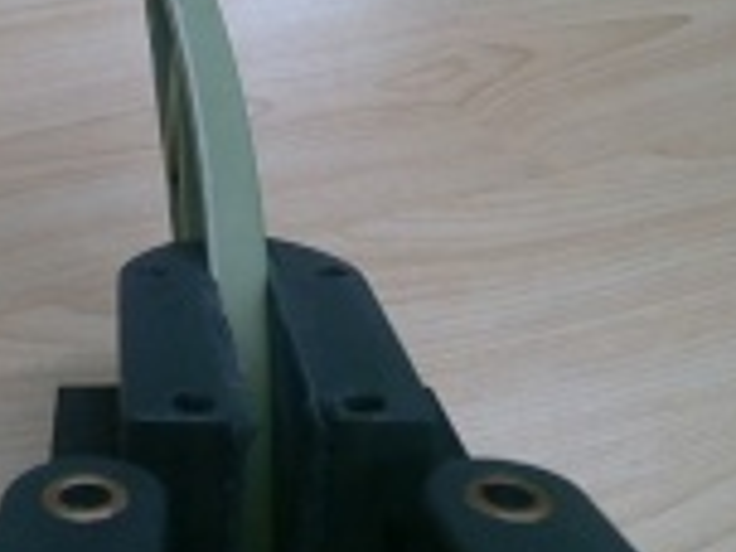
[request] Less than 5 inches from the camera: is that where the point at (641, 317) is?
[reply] no
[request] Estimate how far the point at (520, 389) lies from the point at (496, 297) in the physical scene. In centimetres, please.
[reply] 2.9 centimetres
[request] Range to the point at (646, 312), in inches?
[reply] 12.7 inches
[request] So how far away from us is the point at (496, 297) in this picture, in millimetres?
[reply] 308 millimetres
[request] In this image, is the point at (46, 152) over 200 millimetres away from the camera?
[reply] yes
